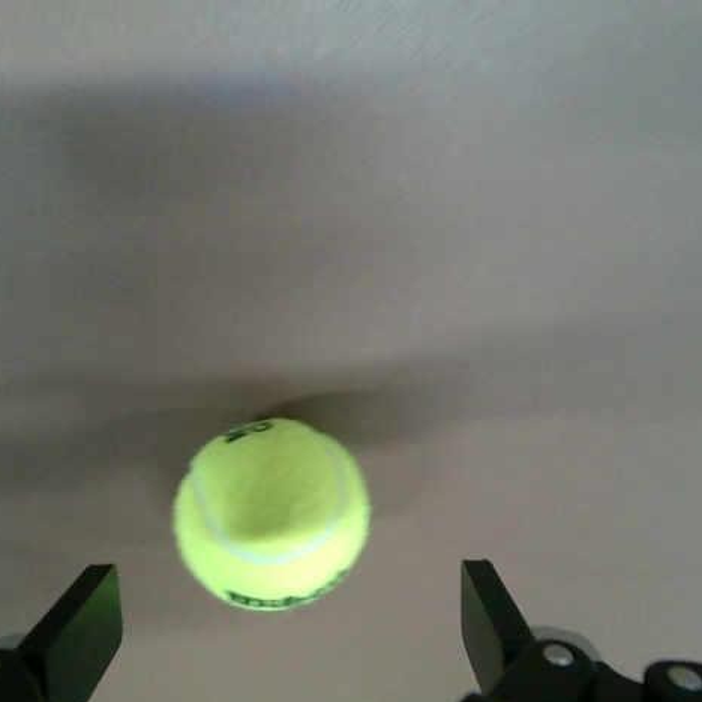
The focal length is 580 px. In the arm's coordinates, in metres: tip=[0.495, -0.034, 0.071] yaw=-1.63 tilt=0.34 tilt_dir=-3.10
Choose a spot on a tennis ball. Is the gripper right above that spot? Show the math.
Tennis ball: at (270, 510)
Spot straight below the gripper: (291, 513)
Gap right in the image ≈ -0.006 m
Gap up in the image ≈ 0.001 m
Image right, in the arm's axes = (cos(yaw), sin(yaw)) = (cos(-1.63), sin(-1.63)) = (-0.059, -0.998)
Image up, in the arm's axes = (-sin(yaw), cos(yaw)) = (0.998, -0.059)
Move = gap right * image right + gap up * image up = -0.006 * (-0.059, -0.998) + 0.001 * (0.998, -0.059) = (0.001, 0.006) m
New position = tip + move = (0.495, -0.034) + (0.001, 0.006) = (0.496, -0.028) m
Length of the move = sqrt(0.001^2 + 0.006^2) = 0.006 m
Lined up (within 0.02 m)? 0.006 < 0.02, so yes
